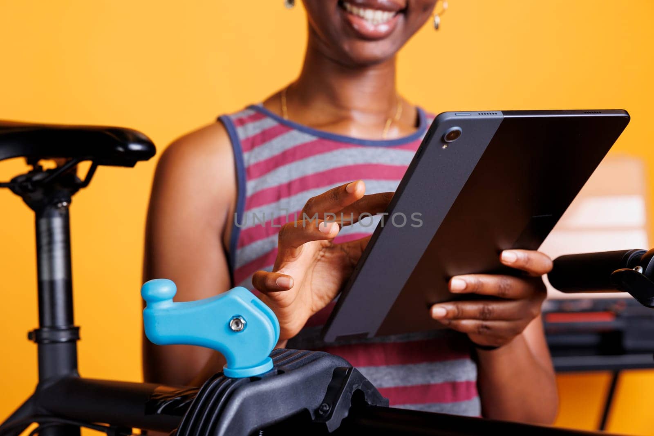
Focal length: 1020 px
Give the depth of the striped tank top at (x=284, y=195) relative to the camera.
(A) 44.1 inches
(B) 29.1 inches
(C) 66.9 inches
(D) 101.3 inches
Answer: (A)
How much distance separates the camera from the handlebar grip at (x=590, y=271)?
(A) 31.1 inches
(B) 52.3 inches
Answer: (A)
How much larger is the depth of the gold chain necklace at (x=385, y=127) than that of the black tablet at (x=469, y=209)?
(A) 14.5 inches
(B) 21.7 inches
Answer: (A)
